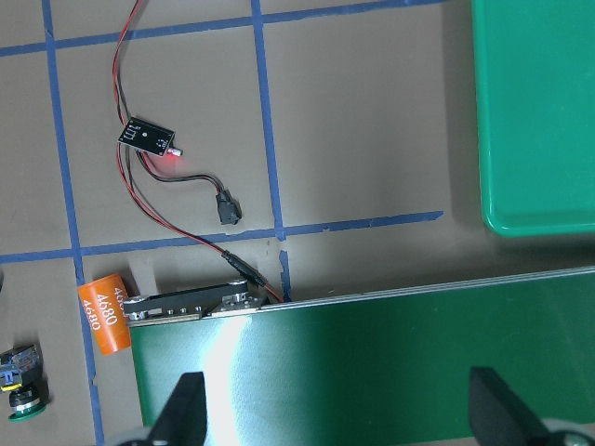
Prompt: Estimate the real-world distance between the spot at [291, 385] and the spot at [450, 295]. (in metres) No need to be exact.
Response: 0.18 m

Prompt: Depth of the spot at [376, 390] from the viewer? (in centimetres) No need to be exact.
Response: 42 cm

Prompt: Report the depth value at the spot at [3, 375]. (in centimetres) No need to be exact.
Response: 48 cm

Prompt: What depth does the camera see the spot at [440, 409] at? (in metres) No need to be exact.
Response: 0.42 m

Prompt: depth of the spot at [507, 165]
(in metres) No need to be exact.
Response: 0.48 m

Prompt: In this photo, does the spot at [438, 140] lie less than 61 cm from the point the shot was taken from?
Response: yes

